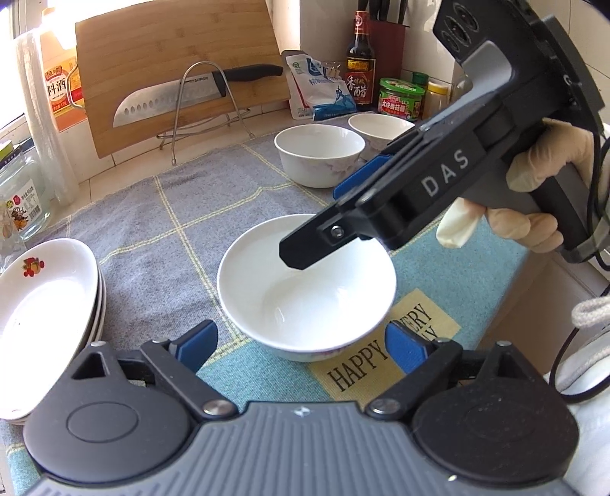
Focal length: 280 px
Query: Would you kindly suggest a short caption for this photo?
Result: Grippers and white bowls on a kitchen counter
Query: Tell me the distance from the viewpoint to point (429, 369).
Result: Approximately 7.6cm
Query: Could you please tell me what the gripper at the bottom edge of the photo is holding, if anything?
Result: It doesn't appear to be holding anything, as its blue-padded jaws are open.
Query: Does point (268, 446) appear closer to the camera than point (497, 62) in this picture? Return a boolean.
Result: True
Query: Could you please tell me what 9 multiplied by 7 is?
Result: 63
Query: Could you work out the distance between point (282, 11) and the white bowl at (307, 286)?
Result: Approximately 65.5cm
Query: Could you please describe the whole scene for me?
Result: This is a kitchen counter covered with a grey and teal cloth, with white bowls and dishes set out on it. A wooden cutting board and a large knife stand in a metal rack at the back, near some bottles and a green can. Black gripper devices reach in from the bottom and the right, the latter held by a gloved hand.
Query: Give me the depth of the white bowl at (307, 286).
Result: Approximately 19.7cm
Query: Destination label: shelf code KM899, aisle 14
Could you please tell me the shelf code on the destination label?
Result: The shelf code is KM899.
